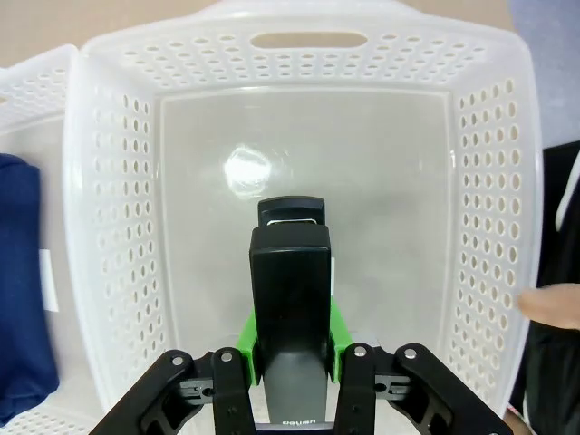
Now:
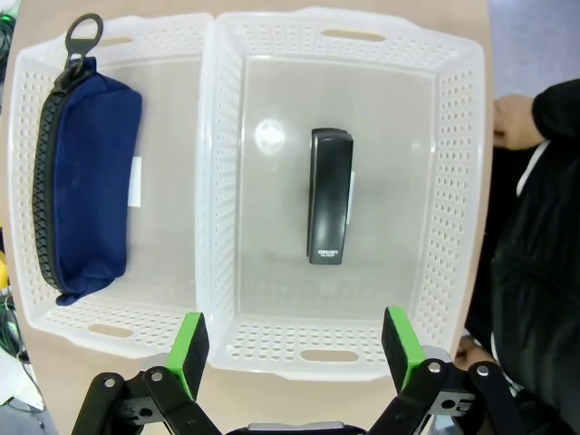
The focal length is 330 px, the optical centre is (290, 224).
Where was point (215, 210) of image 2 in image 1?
[121, 347]
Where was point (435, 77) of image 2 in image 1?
[449, 94]
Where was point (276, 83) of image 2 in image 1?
[205, 132]
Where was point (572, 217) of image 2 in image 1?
out of view
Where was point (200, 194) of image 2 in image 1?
[89, 333]
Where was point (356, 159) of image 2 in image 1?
[335, 238]
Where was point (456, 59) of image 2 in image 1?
[484, 66]
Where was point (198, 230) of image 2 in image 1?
[99, 379]
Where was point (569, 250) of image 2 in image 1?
out of view
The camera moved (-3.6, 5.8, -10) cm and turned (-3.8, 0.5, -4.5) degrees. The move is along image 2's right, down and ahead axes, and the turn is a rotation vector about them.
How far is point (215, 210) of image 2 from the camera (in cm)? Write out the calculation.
Match in image 1: (121, 347)
Lens distortion: too large to triangulate
Estimated depth ≈ 25.2 cm
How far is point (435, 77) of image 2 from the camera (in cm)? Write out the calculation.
Match in image 1: (449, 94)
Lens distortion: too large to triangulate
Estimated depth ≈ 27.4 cm
